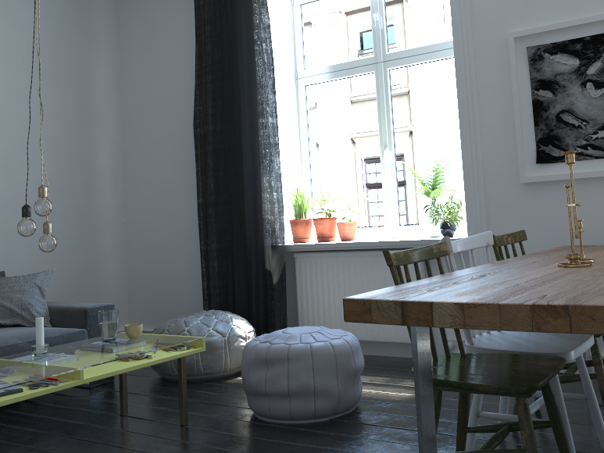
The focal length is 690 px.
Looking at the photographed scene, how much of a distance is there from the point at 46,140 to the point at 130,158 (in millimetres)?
752

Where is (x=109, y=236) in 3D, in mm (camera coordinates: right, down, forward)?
(-1614, 75, 5855)

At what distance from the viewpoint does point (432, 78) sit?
478 cm

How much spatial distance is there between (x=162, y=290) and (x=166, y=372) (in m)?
1.49

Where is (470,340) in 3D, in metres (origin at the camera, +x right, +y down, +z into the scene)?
(0.62, 0.41, 2.55)

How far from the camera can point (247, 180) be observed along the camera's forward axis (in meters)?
4.98

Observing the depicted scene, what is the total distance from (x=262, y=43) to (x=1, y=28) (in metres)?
1.98

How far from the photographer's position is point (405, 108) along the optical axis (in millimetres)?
4916

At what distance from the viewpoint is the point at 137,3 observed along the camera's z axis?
19.1 ft

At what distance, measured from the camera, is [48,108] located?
540 centimetres

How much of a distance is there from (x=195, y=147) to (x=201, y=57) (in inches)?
27.3

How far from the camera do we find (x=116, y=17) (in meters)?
5.96

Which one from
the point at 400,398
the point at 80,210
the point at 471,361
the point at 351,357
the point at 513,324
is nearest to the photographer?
the point at 513,324

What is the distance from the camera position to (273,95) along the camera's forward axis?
4868mm

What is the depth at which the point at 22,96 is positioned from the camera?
523 centimetres

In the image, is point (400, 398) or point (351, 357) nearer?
point (351, 357)

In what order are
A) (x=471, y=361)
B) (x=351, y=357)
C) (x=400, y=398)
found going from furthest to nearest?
(x=400, y=398) > (x=351, y=357) > (x=471, y=361)

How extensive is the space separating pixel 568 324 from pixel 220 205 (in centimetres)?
384

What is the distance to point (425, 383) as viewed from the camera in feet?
6.12

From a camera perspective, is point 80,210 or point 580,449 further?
point 80,210

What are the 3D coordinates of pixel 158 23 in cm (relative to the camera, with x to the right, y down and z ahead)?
(-121, -170, 568)

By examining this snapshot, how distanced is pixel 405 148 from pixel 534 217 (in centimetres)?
127
